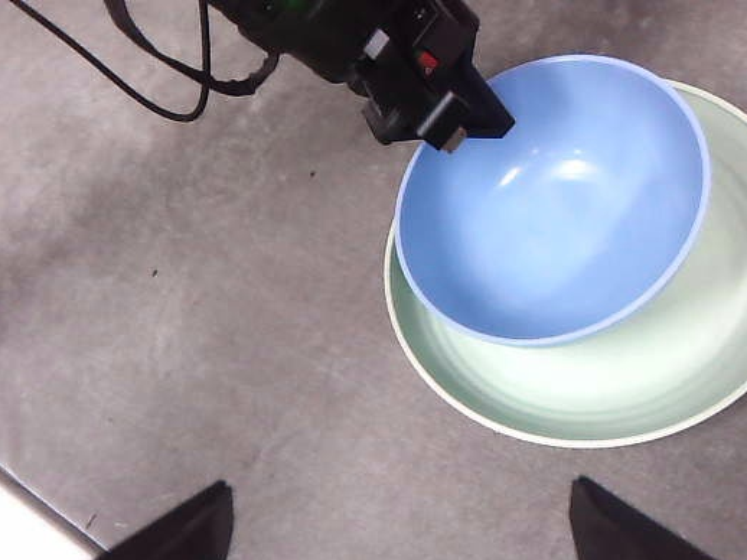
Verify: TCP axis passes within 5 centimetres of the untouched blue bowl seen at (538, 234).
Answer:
no
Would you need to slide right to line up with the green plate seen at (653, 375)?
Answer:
yes
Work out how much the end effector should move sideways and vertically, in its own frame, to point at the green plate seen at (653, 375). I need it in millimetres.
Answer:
It's 118 millimetres to the right and 53 millimetres down.
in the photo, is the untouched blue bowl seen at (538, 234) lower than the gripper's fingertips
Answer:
No.
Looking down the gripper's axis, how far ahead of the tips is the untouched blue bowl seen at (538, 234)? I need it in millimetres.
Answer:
Still 232 millimetres.
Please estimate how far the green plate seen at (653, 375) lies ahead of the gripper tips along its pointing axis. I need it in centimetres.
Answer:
17.6 centimetres more.
